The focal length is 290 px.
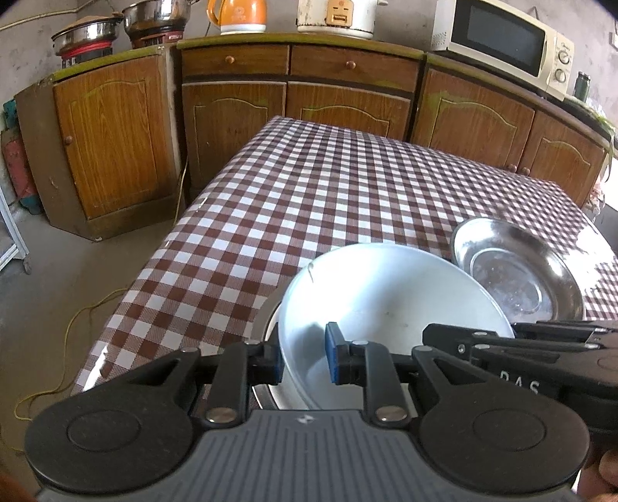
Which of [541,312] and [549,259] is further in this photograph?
[549,259]

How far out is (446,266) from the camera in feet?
0.539

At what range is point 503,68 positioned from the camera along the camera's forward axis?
576 mm

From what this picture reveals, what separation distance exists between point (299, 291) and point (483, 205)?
0.452 metres

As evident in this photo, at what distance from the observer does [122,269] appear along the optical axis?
845mm

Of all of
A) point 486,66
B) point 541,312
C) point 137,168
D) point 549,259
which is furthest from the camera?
point 137,168

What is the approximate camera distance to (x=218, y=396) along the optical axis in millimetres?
66

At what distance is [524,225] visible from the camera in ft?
1.356

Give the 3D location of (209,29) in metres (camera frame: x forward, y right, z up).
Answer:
(0.787, -0.379, 0.897)

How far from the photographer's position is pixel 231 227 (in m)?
0.312

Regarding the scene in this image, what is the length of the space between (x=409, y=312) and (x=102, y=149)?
1.023 m

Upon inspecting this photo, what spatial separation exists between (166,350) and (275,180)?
29.2cm

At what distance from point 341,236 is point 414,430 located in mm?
286

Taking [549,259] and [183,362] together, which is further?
[549,259]

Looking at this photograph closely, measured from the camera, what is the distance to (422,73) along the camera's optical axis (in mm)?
635

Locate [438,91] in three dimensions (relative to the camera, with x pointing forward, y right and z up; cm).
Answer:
(64.2, 36.9, 48.0)

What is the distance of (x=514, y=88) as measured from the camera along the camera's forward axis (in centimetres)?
55.4

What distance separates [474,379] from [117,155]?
107.3cm

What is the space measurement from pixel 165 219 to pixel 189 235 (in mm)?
882

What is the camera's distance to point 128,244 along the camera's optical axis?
36.71 inches

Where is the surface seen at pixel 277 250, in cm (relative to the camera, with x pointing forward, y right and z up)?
(29.8, -3.1, 1.1)

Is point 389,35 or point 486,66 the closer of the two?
point 486,66

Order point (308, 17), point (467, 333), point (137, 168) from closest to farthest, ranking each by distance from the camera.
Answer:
point (467, 333) → point (308, 17) → point (137, 168)
